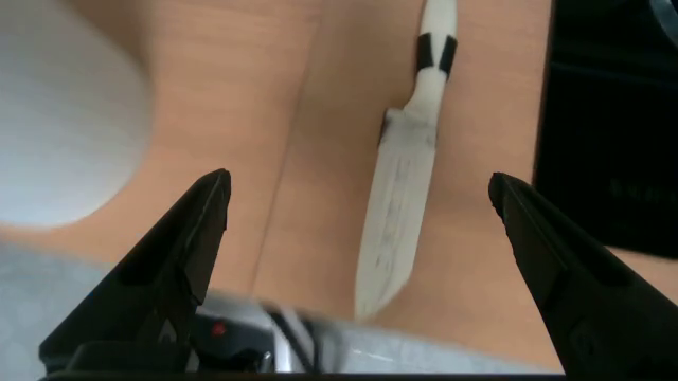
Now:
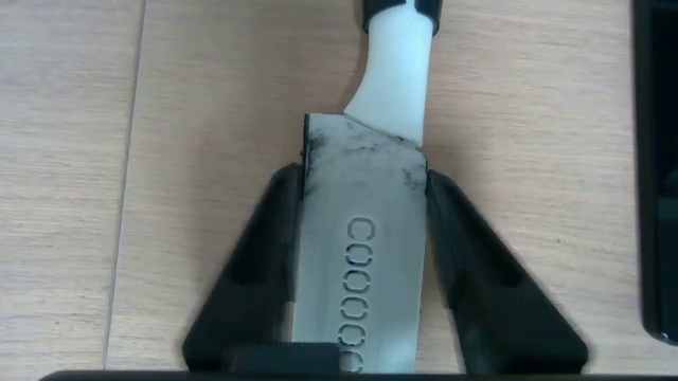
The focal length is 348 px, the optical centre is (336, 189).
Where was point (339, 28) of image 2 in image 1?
[403, 71]
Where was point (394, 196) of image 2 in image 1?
[418, 150]
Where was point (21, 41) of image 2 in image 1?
[256, 61]
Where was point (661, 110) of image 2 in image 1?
[565, 131]
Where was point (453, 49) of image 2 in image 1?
[459, 88]
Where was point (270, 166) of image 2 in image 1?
[360, 131]
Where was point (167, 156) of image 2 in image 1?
[313, 120]
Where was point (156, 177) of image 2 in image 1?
[307, 128]
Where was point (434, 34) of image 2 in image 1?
[450, 80]
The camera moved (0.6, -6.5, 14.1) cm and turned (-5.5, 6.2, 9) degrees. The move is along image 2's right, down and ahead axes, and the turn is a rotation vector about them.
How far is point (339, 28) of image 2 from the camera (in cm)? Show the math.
Match in image 1: (403, 71)
Lens distortion: small
Corrected for the turn = (403, 71) rotated by (5.5, -6.2, -9) degrees = (344, 28)
Parallax in x = 344 - 339 = 5 px, too small to triangulate
Depth by eye ≈ 14.3 cm
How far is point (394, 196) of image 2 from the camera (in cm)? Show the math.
Match in image 1: (418, 150)
Lens distortion: small
Corrected for the turn = (418, 150) rotated by (5.5, -6.2, -9) degrees = (371, 107)
Parallax in y = 107 - 196 = -89 px
Pixels from centre = 107 - 189 = -82 px
Depth = (focal length · move down - pixels from centre · move ahead) / parallax = (348 · (-6.5) - (-82) · 14.1) / (-89) = (-2262 - (-1156.2)) / (-89) = -1105.8 / (-89) = 12.4 cm
